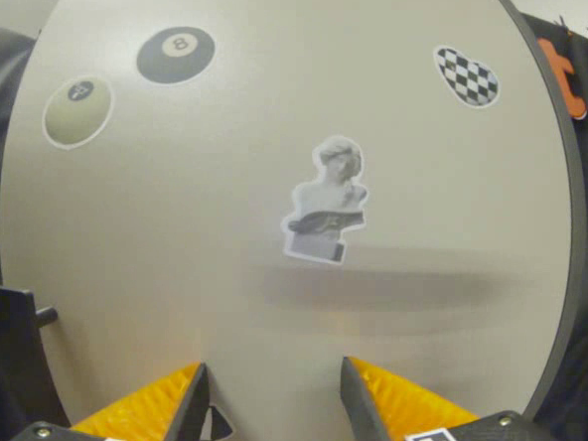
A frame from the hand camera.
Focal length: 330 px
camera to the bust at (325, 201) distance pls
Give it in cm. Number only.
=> 14.1
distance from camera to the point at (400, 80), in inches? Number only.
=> 5.9
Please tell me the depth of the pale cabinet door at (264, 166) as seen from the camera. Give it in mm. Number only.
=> 140
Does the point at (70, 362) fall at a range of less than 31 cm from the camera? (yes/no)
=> yes
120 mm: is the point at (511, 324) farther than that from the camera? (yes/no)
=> yes
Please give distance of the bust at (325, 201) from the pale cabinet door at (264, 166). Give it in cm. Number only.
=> 3.2
